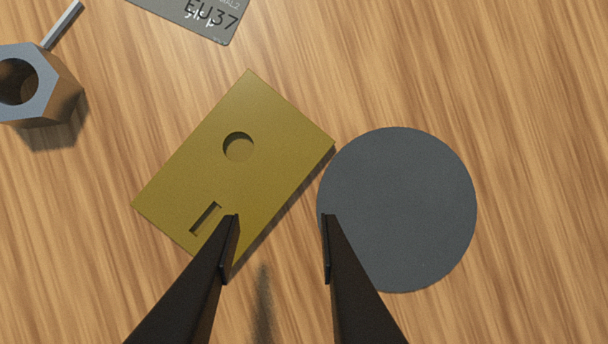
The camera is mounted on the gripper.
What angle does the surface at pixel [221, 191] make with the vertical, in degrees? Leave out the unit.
90
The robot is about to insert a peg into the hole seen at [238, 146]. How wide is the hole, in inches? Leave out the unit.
0.7
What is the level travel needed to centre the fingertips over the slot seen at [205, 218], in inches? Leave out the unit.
1.6
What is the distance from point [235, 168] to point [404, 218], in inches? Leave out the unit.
4.1
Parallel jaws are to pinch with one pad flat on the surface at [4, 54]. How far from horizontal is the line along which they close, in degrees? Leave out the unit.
89
